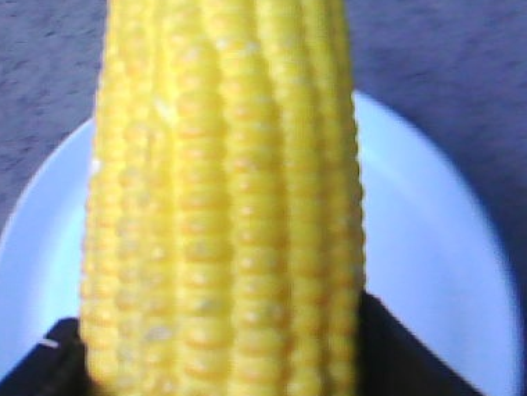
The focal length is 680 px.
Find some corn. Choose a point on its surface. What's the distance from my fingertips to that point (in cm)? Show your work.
Where the fingertips would meet: pixel (229, 366), depth ≈ 11.7 cm
Corn: pixel (223, 281), depth ≈ 8.6 cm
Ahead = object depth − fingertip depth = 8.6 − 11.7 = -3.1 cm
Right of the fingertips ≈ -0.1 cm
Down from the fingertips ≈ -1.9 cm
Distance = √(ahead² + right² + down²) = √((-3.1)² + (-0.1)² + (-1.9)²) = 3.6 cm
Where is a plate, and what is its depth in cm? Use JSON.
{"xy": [436, 260], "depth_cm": 23.2}
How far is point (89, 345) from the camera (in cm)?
9.5
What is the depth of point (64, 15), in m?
0.32
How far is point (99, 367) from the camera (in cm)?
9.4
